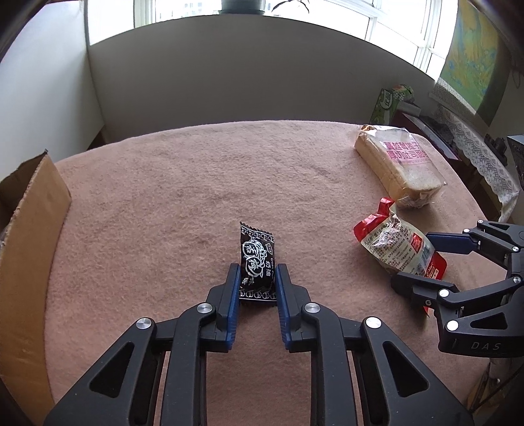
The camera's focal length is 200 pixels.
the small black candy packet grasp width = 0.022m.
more distant of the green carton / the table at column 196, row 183 = The green carton.
the small black candy packet camera distance = 0.120m.
